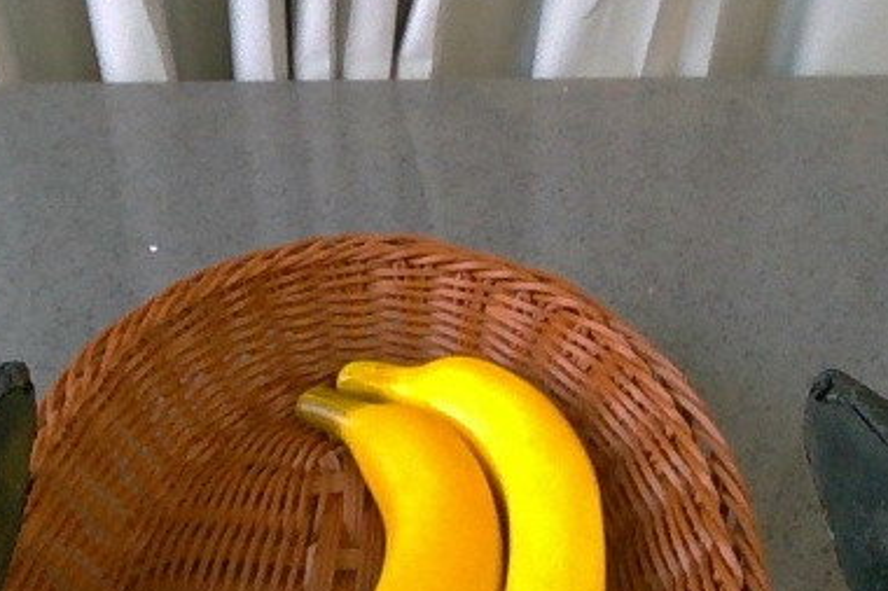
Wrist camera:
Query: Is the gap between the fingertips and the wicker basket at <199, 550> smaller than 20 centimeters? Reply YES or NO.
Result: NO
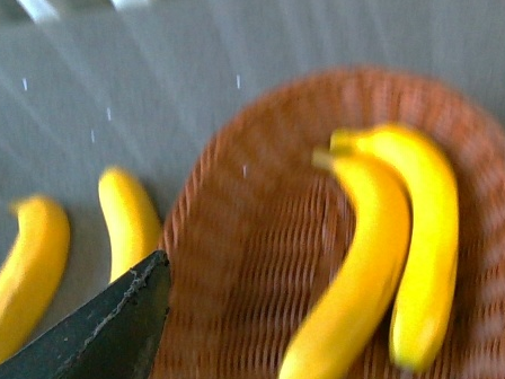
Query: Is the gap between the fingertips and the wicker basket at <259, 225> smaller than 14 centimeters? Reply YES or NO.
Result: NO
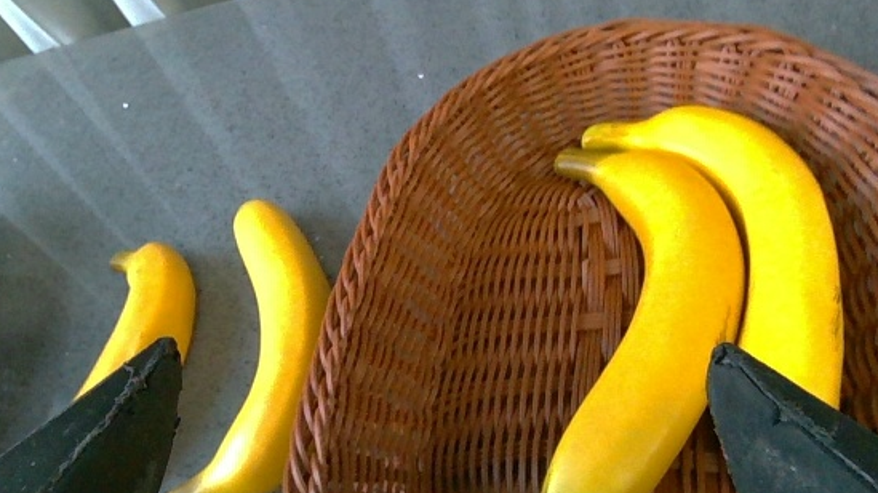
Query: Is the gap between the fingertips and the wicker basket at <482, 304> smaller than 48 centimeters? Reply YES or NO.
Result: YES
